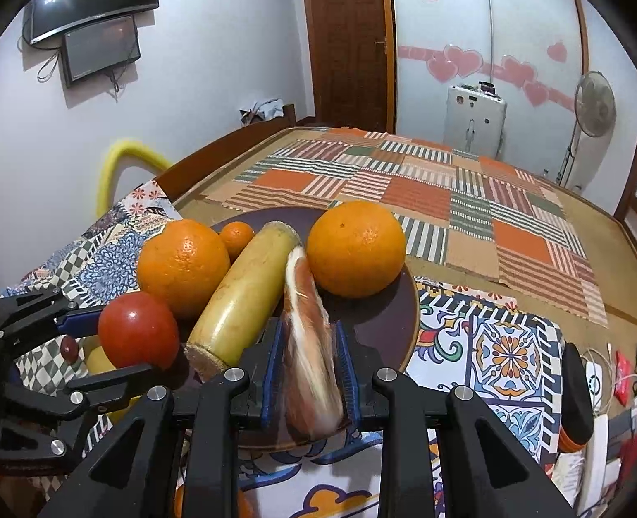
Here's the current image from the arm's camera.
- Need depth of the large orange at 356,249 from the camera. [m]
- 0.139 m
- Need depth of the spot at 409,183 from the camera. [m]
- 0.689 m
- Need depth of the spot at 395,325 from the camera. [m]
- 0.139 m
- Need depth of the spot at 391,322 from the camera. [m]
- 0.142 m
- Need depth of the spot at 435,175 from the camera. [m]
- 0.733 m
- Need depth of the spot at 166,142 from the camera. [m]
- 1.158 m
